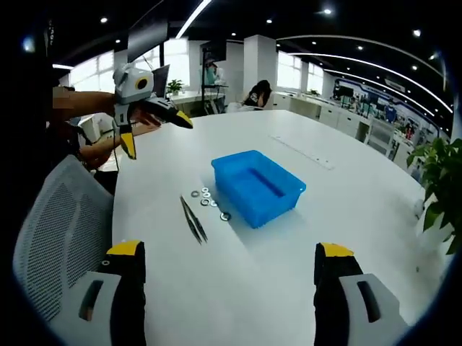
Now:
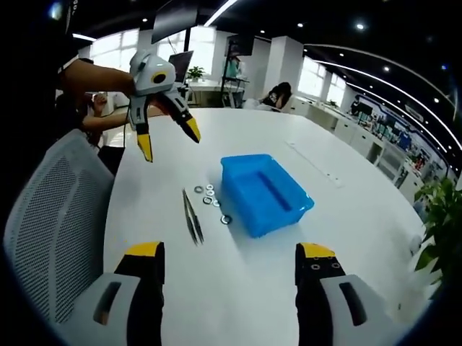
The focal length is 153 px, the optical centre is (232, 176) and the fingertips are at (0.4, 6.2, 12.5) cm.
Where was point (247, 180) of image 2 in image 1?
[240, 177]
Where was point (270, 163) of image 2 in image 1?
[259, 158]
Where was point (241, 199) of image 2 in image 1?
[236, 194]
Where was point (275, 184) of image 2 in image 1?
[267, 177]
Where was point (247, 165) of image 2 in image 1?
[237, 163]
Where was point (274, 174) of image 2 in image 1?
[265, 168]
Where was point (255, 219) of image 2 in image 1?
[252, 210]
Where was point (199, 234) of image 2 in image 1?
[202, 233]
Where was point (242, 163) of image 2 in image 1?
[233, 162]
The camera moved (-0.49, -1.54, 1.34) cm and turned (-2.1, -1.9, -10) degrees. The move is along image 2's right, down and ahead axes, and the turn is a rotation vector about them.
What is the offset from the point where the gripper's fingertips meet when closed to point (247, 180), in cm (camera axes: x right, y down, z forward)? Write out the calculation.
In image 1: (240, 177)
Lens distortion: small
Corrected for the turn = (240, 177) rotated by (2.1, 1.9, 10) degrees = (245, 173)
Shift in y = 173 - 180 = -7 px, too small to triangulate
Depth ≈ 34.3 cm
Right of the camera ≈ 3.5 cm
Down from the camera ≈ 1.0 cm
Offset = (right, down, depth) - fingertips = (3.5, 1.0, 34.3) - (0.4, 6.2, 12.5) = (3.1, -5.2, 21.8) cm
Between the fingers? no
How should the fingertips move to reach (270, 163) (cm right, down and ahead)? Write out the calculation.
In image 1: (259, 158)
Lens distortion: small
Corrected for the turn = (259, 158) rotated by (2.1, 1.9, 10) degrees = (268, 158)
Shift in y = 158 - 163 = -5 px, too small to triangulate
Depth ≈ 34.2 cm
Right of the camera ≈ 8.7 cm
Down from the camera ≈ -3.0 cm
Offset = (right, down, depth) - fingertips = (8.7, -3.0, 34.2) - (0.4, 6.2, 12.5) = (8.3, -9.2, 21.7) cm
Between the fingers? no
